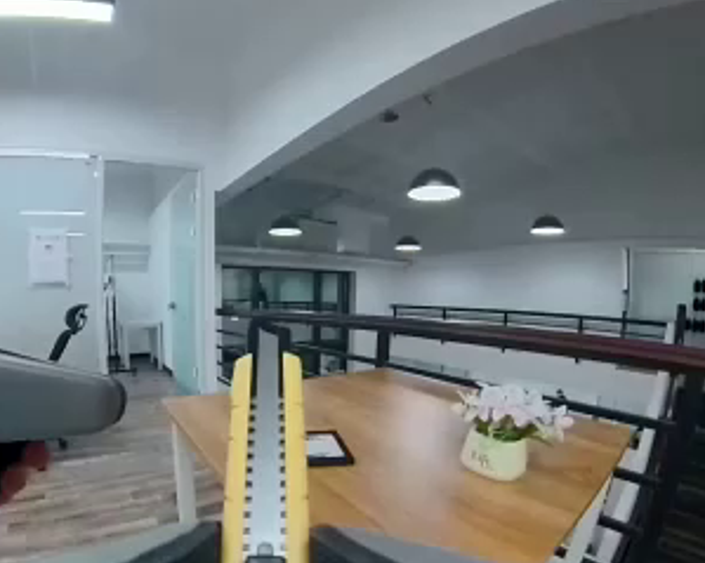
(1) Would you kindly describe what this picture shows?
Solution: A yellow and grey gripper is held in front of a wooden table with a potted flower arrangement and a dark-edged flat item on it, beside a black railing in a bright indoor space with dome-shaped hanging lamps.
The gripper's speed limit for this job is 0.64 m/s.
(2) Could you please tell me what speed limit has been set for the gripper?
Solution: 0.64 m/s
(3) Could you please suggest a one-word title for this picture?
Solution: Mezzanine
(4) Please tell me the depth of the wooden table near 406,460 as seen from the camera. Round it.
Solution: 0.7 meters, roughly.
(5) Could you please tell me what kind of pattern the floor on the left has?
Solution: Wood-look planks
